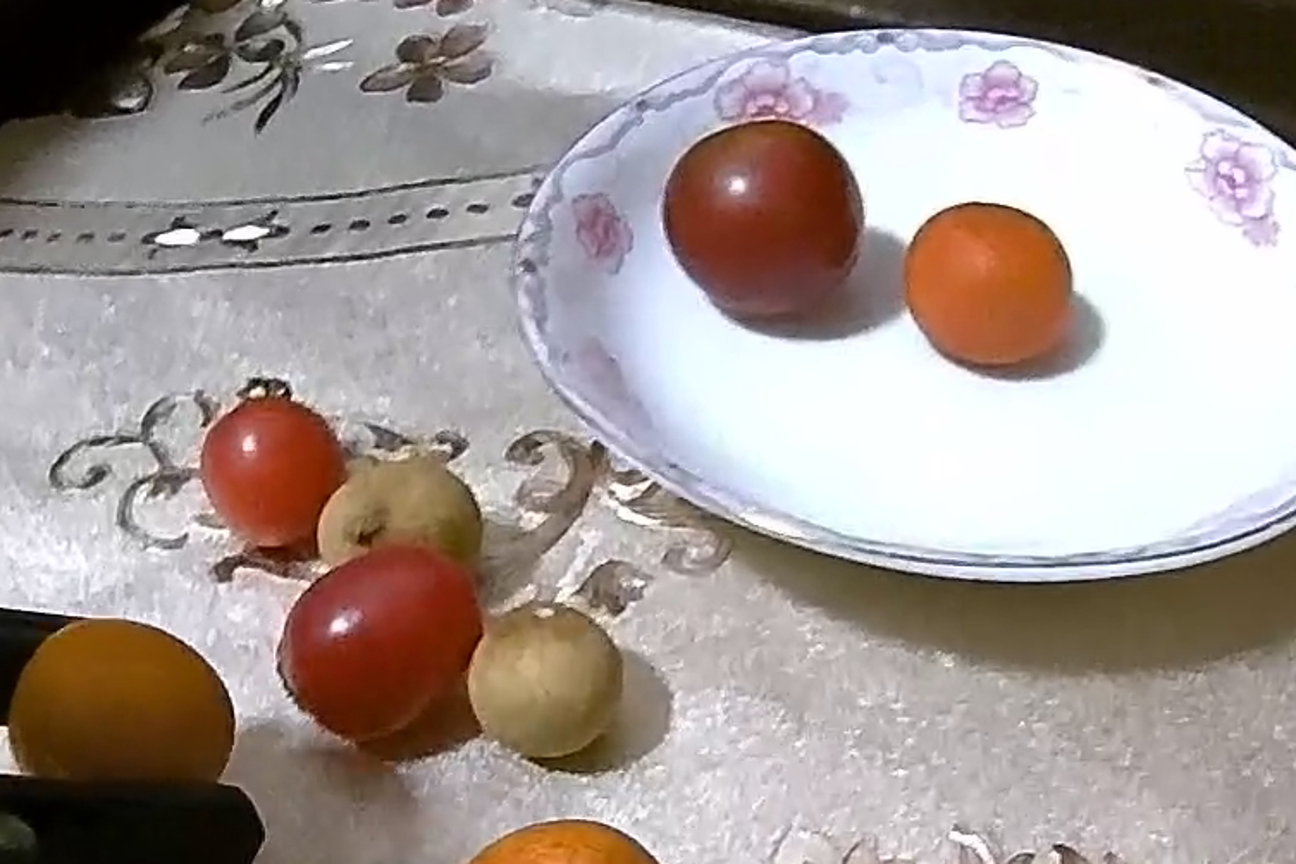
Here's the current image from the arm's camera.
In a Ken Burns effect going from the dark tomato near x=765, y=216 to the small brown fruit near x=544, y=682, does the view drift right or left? left
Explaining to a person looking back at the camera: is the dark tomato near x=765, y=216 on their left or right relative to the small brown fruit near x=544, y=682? left
